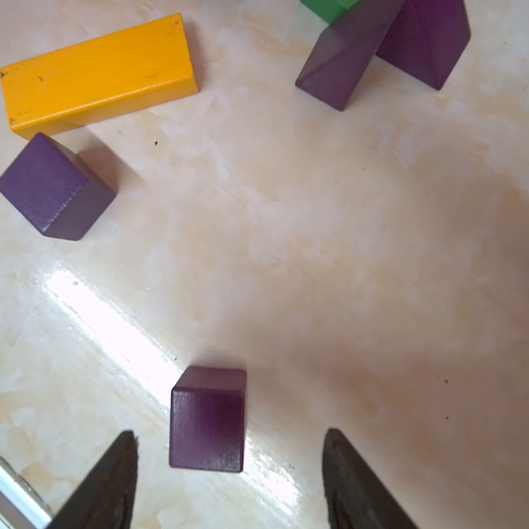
Of the two objects the purple cube at pixel 208,391 and the purple brick at pixel 426,39, the farther one from the fingertips is the purple brick.
The displacement taking the long yellow block at pixel 128,71 to the purple brick at pixel 426,39, expressed in the camera's left/right, up/down and forward/back, is 127 mm right, 4 mm up and 17 mm back.
